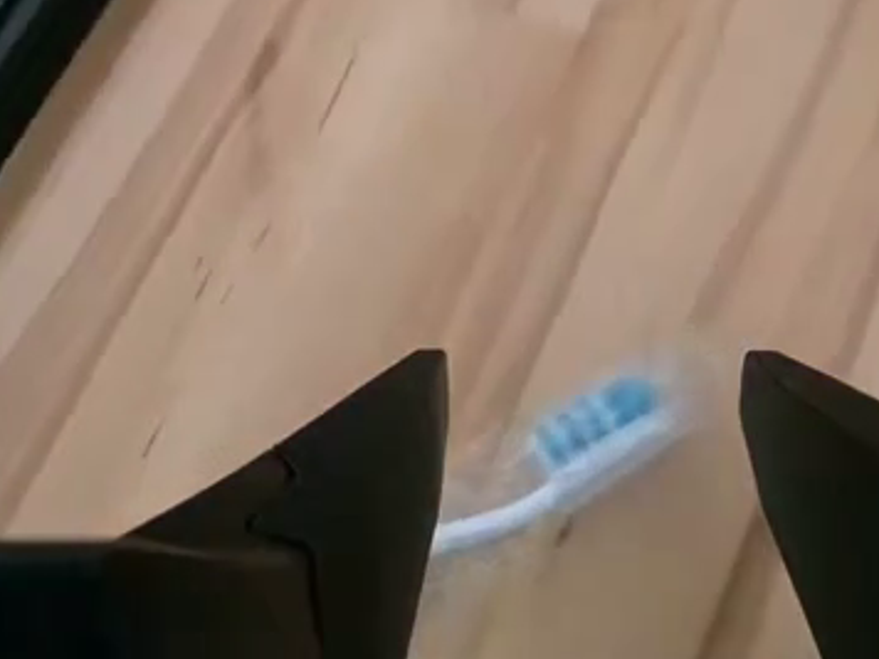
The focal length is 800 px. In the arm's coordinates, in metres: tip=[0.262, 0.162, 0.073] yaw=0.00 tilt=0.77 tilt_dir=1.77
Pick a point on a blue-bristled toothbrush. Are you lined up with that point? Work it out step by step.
Blue-bristled toothbrush: at (581, 450)
Spot straight below the gripper: (642, 473)
Gap right in the picture: about -0.014 m
Gap up in the picture: about 0.005 m
Picture right, in the arm's axes = (cos(yaw), sin(yaw)) = (cos(0.00), sin(0.00)) = (1.000, 0.000)
Picture up, in the arm's axes = (-sin(yaw), cos(yaw)) = (0.000, 1.000)
Move = gap right * picture right + gap up * picture up = -0.014 * (1.000, 0.000) + 0.005 * (0.000, 1.000) = (-0.014, 0.005) m
Goal = tip + move = (0.262, 0.162) + (-0.014, 0.005) = (0.248, 0.167) m
Length of the move = sqrt((-0.014)^2 + 0.005^2) = 0.015 m
Lined up (within 0.02 m)? 0.015 < 0.02, so yes
